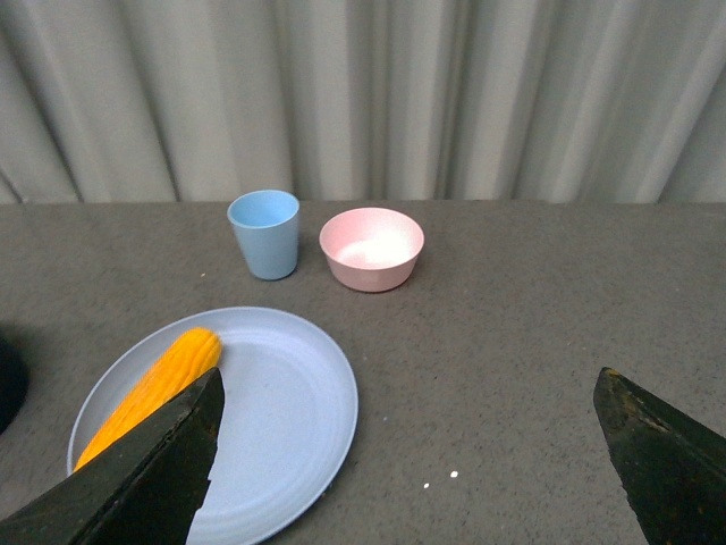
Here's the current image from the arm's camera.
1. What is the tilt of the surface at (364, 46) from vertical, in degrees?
0 degrees
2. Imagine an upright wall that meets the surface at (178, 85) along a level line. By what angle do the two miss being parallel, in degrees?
0 degrees
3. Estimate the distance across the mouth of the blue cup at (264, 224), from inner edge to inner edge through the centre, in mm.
71mm
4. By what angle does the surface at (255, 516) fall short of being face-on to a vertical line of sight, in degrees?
25 degrees
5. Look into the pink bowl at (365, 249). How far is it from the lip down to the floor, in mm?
43mm
